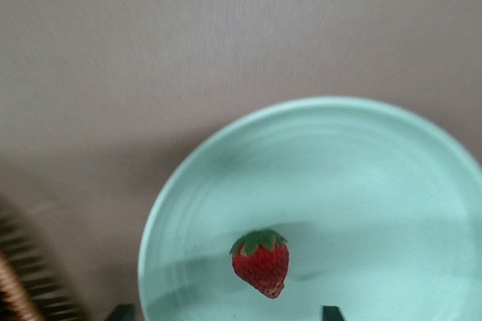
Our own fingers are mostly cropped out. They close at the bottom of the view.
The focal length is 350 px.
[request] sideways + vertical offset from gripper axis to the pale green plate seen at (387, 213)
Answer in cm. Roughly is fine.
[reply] right 9, up 4
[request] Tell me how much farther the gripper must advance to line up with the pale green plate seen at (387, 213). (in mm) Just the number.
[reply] 39
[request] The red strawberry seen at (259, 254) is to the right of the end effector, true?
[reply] yes
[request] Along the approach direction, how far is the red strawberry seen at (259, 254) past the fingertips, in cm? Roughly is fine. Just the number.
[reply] 2
